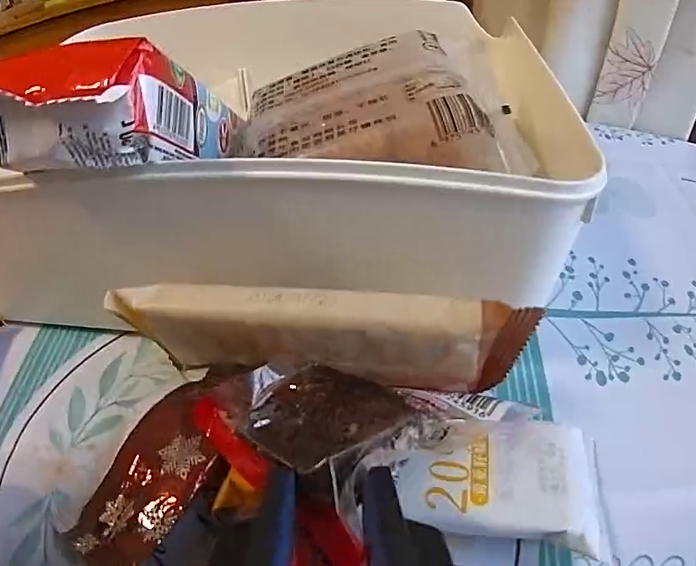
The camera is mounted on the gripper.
[request] I need to know which is nearer the camera, the dark square packet at (325,420) or the long beige wrapped bar at (325,332).
[reply] Going with the dark square packet.
[request] From this vantage point, how far off is the brown snowflake packet at (141,500)?
[reply] That's 13.8 centimetres.
[request] The white packet at (502,484) — depth?
[reply] Close to 13.7 centimetres.
[request] How far is the white bin at (241,239) from me, looking through this camera?
[reply] 15.8 centimetres, roughly.
[request] Which is closer to where the photo was taken from, point (336,194) or the red biscuit pack at (91,114)?
[reply] Going with the red biscuit pack at (91,114).
